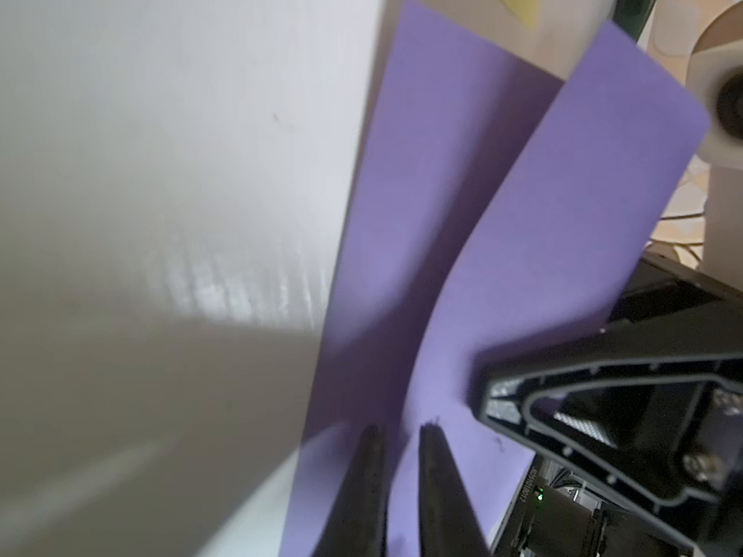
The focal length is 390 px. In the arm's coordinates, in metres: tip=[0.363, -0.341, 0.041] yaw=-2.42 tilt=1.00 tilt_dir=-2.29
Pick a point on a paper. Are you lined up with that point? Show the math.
Paper: at (578, 187)
Where the gripper would land, going straight down: (347, 413)
Offset right in the picture ≈ 0.043 m
Offset up in the picture ≈ 0.055 m
Picture right, in the arm's axes = (cos(yaw), sin(yaw)) = (cos(-2.42), sin(-2.42)) = (-0.751, -0.661)
Picture up, in the arm's axes = (-sin(yaw), cos(yaw)) = (0.661, -0.751)
Move = offset right * picture right + offset up * picture up = 0.043 * (-0.751, -0.661) + 0.055 * (0.661, -0.751) = (0.004, -0.070) m
Goal = tip + move = (0.363, -0.341) + (0.004, -0.070) = (0.367, -0.411) m
Length of the move = sqrt(0.004^2 + (-0.070)^2) = 0.070 m
Lined up (within 0.02 m)? 0.070 >= 0.02, so no
